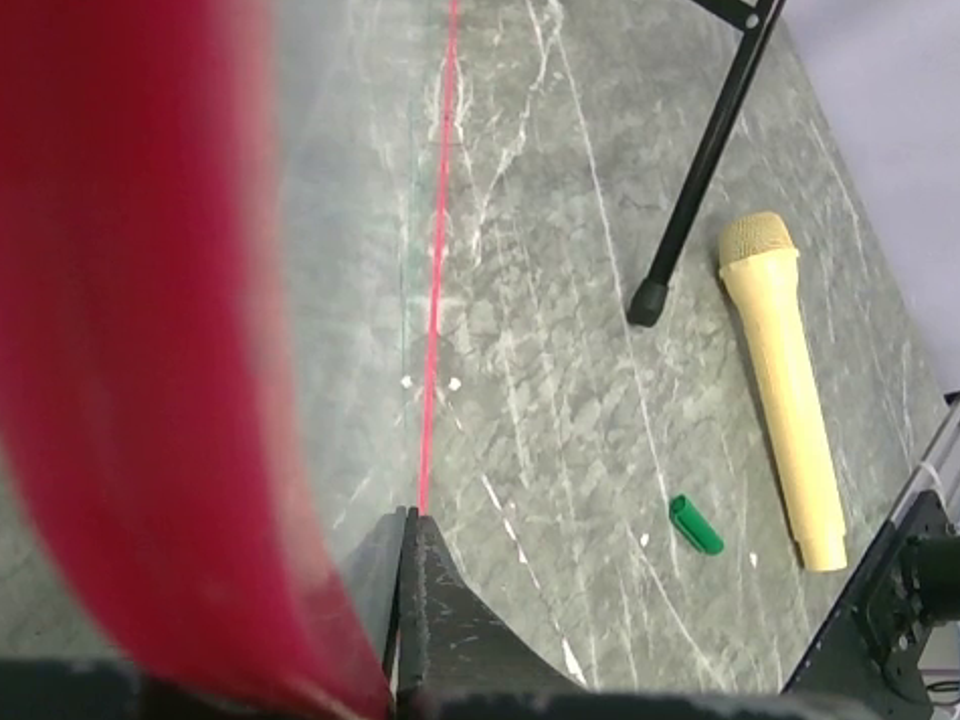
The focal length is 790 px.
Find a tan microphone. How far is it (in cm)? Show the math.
Position in the image: (758, 253)
Edges: (750, 214), (812, 569)
Size in the image = sqrt((812 - 750)^2 + (569 - 214)^2) = 360 px
True size ≈ 23.1 cm
Distance = focal length * true size / size in the image = 790 * 23.1 / 360 = 50.7 cm
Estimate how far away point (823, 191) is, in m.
0.684
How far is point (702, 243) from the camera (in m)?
0.530
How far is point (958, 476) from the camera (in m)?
0.733
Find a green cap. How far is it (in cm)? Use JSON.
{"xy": [688, 516], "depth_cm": 43.9}
